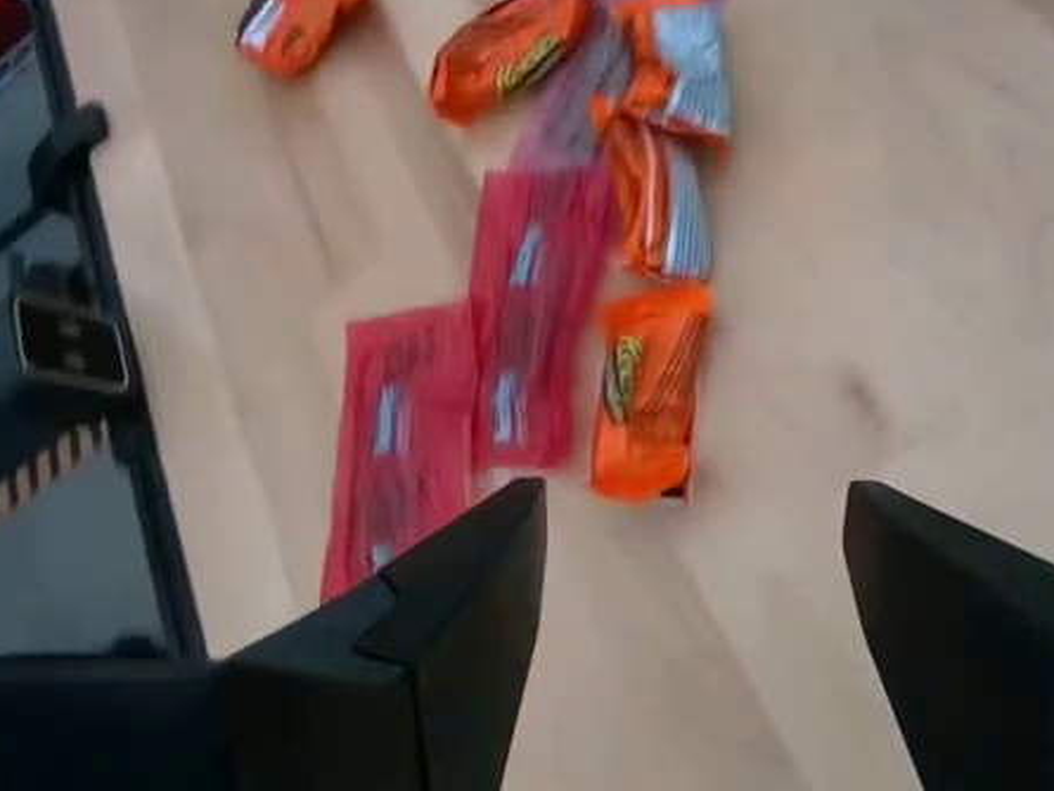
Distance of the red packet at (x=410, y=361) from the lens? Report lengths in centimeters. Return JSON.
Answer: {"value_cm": 28.8}
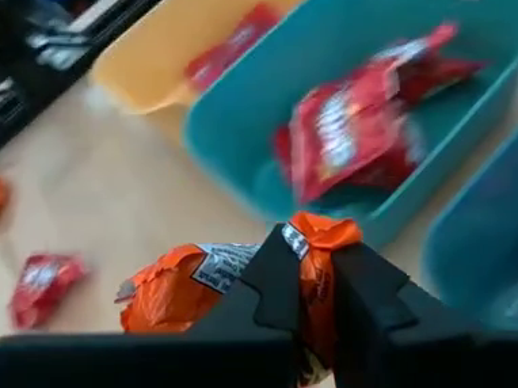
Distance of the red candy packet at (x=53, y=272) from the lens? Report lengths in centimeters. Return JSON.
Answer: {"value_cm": 34.2}
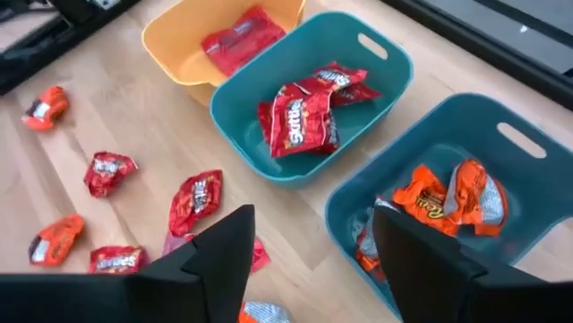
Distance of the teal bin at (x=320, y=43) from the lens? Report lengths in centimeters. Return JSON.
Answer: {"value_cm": 37.5}
